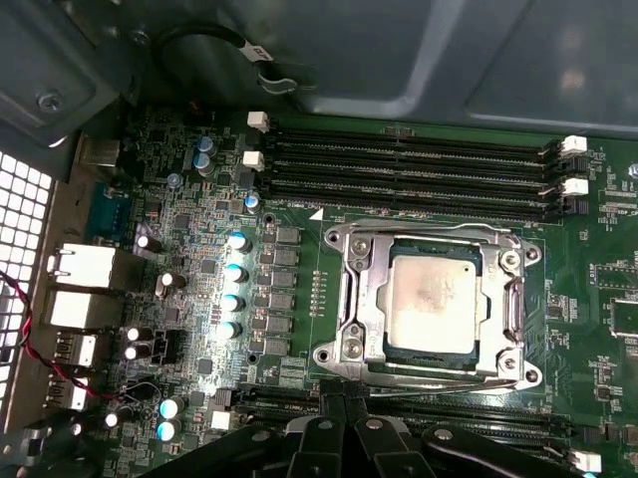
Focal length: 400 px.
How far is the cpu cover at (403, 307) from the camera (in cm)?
18.2
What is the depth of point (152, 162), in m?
0.20
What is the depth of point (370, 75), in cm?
17.5
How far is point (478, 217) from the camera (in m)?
0.19
